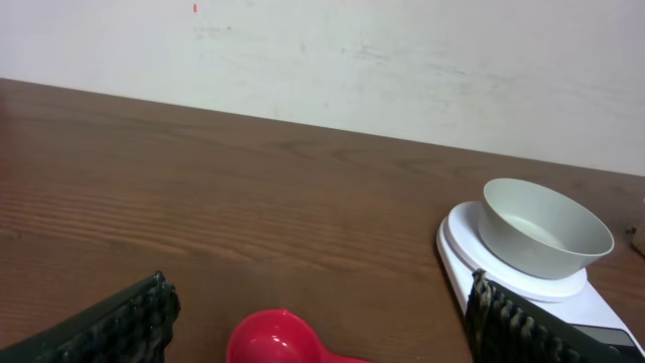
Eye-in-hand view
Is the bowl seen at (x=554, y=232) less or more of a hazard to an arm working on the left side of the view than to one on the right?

less

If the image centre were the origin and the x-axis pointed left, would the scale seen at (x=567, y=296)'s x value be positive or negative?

negative

